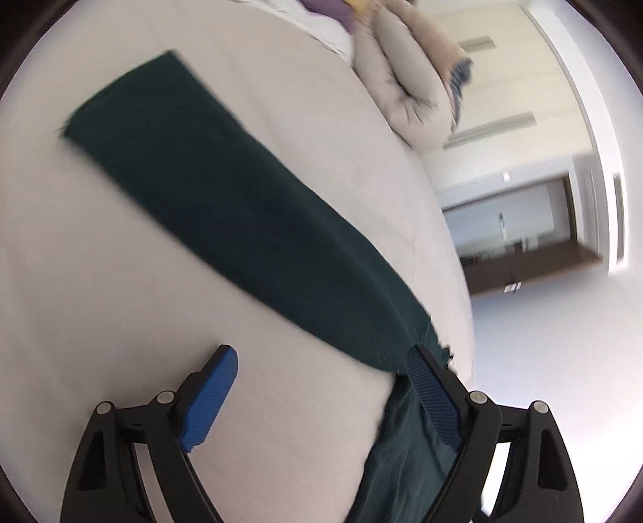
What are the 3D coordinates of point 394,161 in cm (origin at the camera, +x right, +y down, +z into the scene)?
(18.6, -29.2, 55.7)

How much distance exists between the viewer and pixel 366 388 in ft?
0.680

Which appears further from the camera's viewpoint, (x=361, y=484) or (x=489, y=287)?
(x=489, y=287)

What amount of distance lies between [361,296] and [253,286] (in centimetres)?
11.1

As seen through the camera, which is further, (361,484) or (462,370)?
(462,370)

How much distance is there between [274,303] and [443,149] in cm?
225.9

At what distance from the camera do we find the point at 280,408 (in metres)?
0.130

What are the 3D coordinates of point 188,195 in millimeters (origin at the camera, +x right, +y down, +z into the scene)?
(-72, -44, 114)

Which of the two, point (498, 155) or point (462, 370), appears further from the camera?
point (498, 155)

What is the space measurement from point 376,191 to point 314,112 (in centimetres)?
15.4

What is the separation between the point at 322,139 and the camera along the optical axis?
261 mm

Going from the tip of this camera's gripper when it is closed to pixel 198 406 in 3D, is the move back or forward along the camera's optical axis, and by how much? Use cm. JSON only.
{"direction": "back", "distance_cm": 6.3}

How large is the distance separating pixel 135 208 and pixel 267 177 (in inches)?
3.60

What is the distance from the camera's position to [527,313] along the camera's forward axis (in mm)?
1643

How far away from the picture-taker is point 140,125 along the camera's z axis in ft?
0.294

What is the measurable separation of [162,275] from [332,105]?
0.371 metres

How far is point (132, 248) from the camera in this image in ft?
0.283

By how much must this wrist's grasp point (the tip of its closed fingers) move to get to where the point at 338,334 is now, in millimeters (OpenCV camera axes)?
(14, 10, 61)

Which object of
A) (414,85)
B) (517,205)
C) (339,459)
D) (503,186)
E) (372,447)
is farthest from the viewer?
(517,205)

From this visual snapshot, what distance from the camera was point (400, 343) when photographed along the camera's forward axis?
263mm

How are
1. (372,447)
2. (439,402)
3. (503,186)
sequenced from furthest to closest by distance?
1. (503,186)
2. (372,447)
3. (439,402)

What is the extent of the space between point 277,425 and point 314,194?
181 millimetres

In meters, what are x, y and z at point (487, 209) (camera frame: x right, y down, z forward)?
(2.189, -0.889, 2.624)

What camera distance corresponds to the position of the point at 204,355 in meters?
0.105

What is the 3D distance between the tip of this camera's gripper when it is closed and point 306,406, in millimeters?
54

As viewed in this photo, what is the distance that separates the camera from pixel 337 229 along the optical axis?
21.8 cm

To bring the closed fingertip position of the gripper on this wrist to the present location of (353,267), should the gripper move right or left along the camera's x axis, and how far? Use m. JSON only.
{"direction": "right", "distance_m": 0.028}
